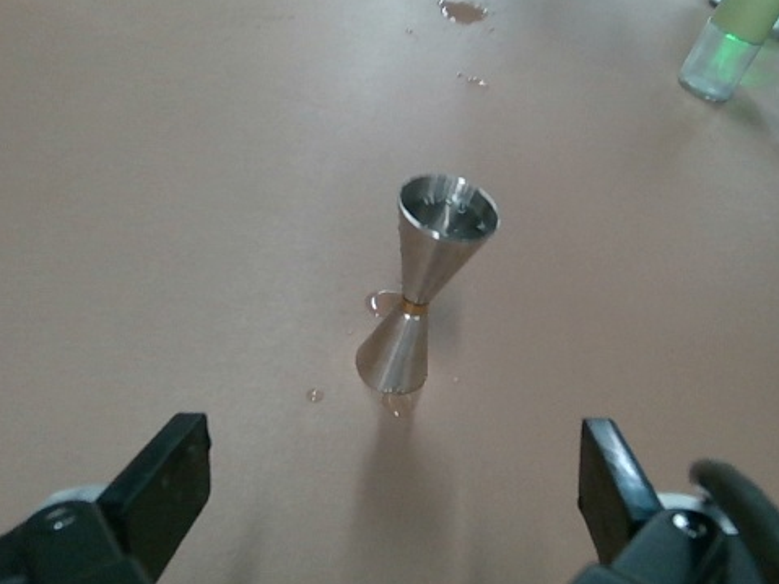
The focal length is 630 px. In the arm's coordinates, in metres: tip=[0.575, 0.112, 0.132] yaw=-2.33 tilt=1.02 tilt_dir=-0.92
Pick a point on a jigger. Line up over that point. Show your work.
Jigger: at (426, 285)
Going straight down, the gripper lands: below the image
Offset right in the image ≈ 0.022 m
Offset up in the image ≈ 0.127 m
Image right, in the arm's axes = (cos(yaw), sin(yaw)) = (cos(-2.33), sin(-2.33)) = (-0.688, -0.725)
Image up, in the arm's axes = (-sin(yaw), cos(yaw)) = (0.725, -0.688)
Move = offset right × image right + offset up × image up = 0.022 × (-0.688, -0.725) + 0.127 × (0.725, -0.688) = (0.077, -0.103) m
New position = tip + move = (0.575, 0.112) + (0.077, -0.103) = (0.652, 0.009) m
Distance to move = √(0.077² + (-0.103)²) = 0.129 m
Lined up before the move (within 0.02 m)? 0.129 ≥ 0.02, so no
